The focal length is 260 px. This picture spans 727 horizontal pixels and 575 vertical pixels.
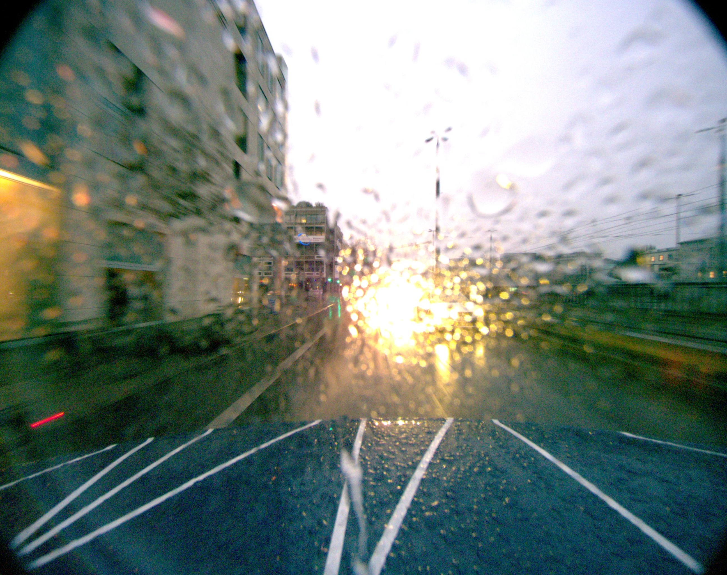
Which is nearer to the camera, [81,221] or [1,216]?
[81,221]

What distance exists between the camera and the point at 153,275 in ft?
32.6

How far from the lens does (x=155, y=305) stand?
9977 millimetres

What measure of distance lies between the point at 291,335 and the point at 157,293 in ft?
18.8

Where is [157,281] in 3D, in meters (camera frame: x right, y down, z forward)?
(-8.16, -0.35, 10.02)

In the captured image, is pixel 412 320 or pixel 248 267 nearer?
pixel 412 320

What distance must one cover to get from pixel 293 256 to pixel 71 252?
56.1 m

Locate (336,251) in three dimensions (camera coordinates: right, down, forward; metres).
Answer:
(-6.90, -9.54, 62.15)

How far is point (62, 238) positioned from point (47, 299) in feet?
5.45

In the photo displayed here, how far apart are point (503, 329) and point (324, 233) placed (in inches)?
2233

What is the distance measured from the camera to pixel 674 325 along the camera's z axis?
29.8ft

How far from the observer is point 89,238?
7.35 metres

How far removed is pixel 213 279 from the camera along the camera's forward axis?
1312cm

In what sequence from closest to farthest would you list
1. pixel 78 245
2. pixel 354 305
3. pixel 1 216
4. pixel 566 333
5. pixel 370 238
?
1. pixel 566 333
2. pixel 78 245
3. pixel 1 216
4. pixel 354 305
5. pixel 370 238

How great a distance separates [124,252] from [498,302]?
44.7 ft

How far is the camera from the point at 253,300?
1767 cm

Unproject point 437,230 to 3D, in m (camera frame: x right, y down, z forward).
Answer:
(6.28, -5.17, 21.94)

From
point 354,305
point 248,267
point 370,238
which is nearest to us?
point 248,267

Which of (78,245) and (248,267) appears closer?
(78,245)

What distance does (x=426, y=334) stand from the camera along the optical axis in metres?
9.55

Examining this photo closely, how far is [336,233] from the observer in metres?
62.1

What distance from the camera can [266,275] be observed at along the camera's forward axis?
60878 millimetres

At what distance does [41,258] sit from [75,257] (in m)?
0.65
